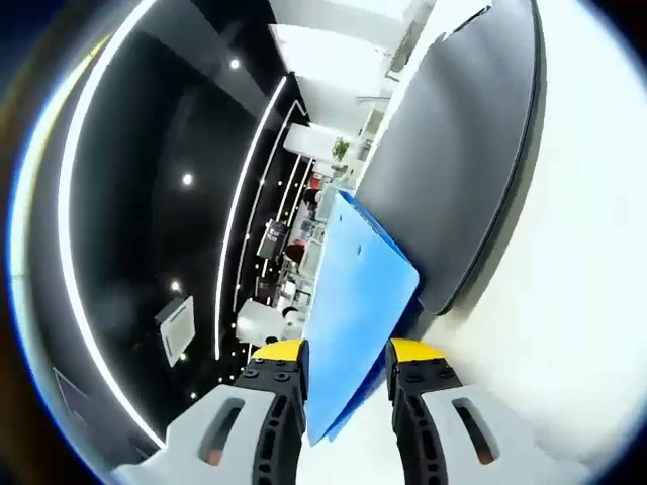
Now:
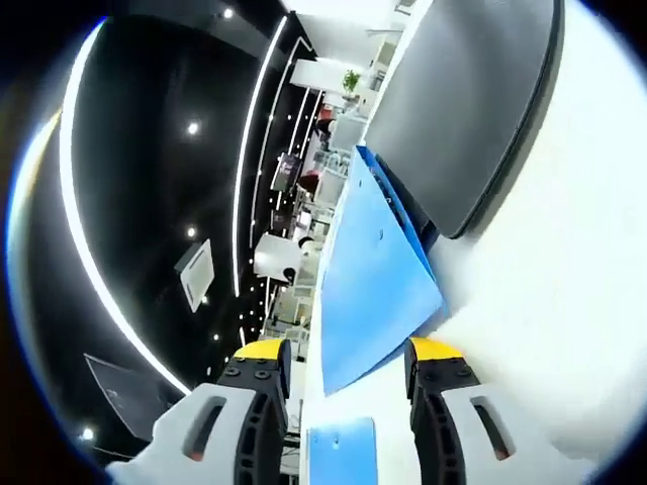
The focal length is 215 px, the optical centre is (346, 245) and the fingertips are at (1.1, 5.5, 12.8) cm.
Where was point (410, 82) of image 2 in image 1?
[400, 139]
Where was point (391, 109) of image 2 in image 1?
[381, 167]
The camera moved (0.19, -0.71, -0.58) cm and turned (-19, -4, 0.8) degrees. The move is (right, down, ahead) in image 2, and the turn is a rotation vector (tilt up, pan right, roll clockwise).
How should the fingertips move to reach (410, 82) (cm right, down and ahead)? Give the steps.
Same point in image 1: (400, 139)
Lens distortion: too large to triangulate
Estimated depth ≈ 17.7 cm
Right of the camera ≈ 7.0 cm
Down from the camera ≈ -17.9 cm
From the fingertips = (right, down, depth) − fingertips = (7.0, -17.9, 17.7) − (1.1, 5.5, 12.8) = (5.9, -23.4, 4.9) cm
Would the fingertips close on that exact spot? no
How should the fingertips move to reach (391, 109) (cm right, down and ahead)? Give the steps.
Same point in image 1: (381, 167)
Lens distortion: too large to triangulate
Estimated depth ≈ 21.6 cm
Right of the camera ≈ 5.4 cm
Down from the camera ≈ -16.3 cm
From the fingertips = (right, down, depth) − fingertips = (5.4, -16.3, 21.6) − (1.1, 5.5, 12.8) = (4.3, -21.8, 8.8) cm
Would the fingertips close on that exact spot? no
